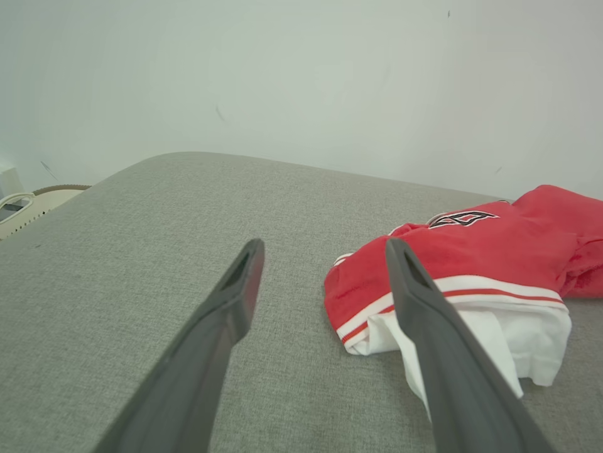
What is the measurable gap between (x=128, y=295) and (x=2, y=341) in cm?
7.5

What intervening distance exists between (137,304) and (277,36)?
0.494 metres

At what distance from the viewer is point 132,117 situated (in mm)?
638

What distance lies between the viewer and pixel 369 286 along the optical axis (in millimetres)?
194

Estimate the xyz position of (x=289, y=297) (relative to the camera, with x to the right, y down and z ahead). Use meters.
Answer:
(-0.009, 0.051, 0.226)

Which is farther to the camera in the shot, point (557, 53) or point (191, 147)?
point (191, 147)

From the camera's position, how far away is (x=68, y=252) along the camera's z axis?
264mm

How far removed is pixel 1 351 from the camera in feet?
0.623

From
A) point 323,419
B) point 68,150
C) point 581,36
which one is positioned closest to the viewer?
point 323,419

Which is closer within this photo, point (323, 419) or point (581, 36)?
point (323, 419)

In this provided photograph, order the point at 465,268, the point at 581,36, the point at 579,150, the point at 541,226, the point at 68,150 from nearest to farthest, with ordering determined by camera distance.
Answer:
the point at 465,268 → the point at 541,226 → the point at 581,36 → the point at 579,150 → the point at 68,150

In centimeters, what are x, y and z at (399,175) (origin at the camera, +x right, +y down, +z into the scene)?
(19.4, -10.1, 60.3)

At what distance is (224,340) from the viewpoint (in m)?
0.077

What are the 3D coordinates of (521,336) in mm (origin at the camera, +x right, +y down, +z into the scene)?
(127, 64, 171)

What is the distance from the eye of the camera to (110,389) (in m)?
0.175

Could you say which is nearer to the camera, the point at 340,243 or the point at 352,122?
the point at 340,243

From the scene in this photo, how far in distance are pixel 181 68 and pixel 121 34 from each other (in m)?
0.124

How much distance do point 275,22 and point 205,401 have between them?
59.0 cm

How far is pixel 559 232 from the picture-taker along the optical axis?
0.747 ft

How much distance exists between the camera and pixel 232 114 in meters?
0.601

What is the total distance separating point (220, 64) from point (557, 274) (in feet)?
1.923

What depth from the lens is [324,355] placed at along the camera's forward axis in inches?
7.63

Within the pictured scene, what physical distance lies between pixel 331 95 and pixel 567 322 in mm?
494
